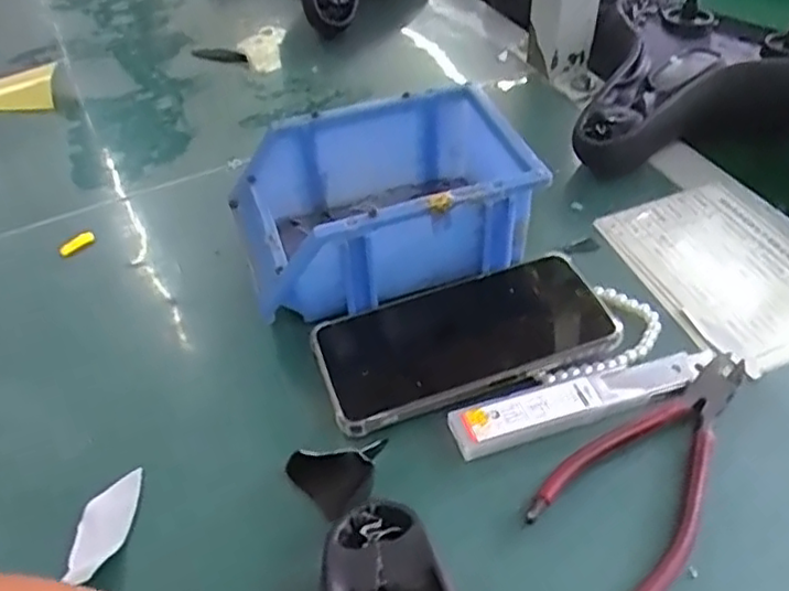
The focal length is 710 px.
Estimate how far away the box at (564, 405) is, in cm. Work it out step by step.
Edge pixels: (453, 438), (711, 359)
Actual span ≈ 14.5 cm
Apparent span = √((711 − 453)² + (438 − 359)²) = 270 px
Distance = focal length × actual span / apparent span = 710 × 14.5 / 270 = 38.1 cm
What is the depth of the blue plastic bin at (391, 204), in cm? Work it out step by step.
Edge pixels: (248, 260), (549, 169)
Actual span ≈ 20.2 cm
Apparent span = √((549 − 248)² + (260 − 169)²) = 314 px
Distance = focal length × actual span / apparent span = 710 × 20.2 / 314 = 45.7 cm
